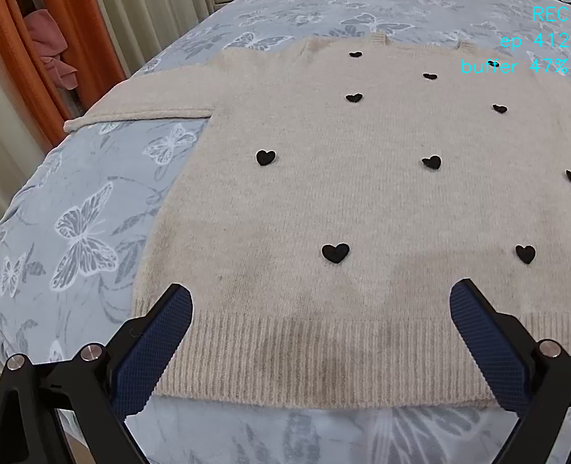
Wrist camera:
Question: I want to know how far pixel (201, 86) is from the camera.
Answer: 44.7 centimetres

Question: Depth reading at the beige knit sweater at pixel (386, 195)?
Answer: 26.6 centimetres

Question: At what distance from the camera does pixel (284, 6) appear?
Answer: 68.3 centimetres

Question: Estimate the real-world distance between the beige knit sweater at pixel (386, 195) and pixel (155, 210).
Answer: 22.4 centimetres

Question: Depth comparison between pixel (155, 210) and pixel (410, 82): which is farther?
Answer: pixel (410, 82)

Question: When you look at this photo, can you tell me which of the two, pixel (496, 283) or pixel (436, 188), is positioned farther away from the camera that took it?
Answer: pixel (436, 188)

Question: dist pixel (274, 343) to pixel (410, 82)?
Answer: 36.4 centimetres

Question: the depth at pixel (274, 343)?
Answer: 21.0 centimetres

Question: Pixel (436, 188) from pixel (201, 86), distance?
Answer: 37.7 centimetres

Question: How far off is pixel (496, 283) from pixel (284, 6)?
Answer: 81.1 centimetres

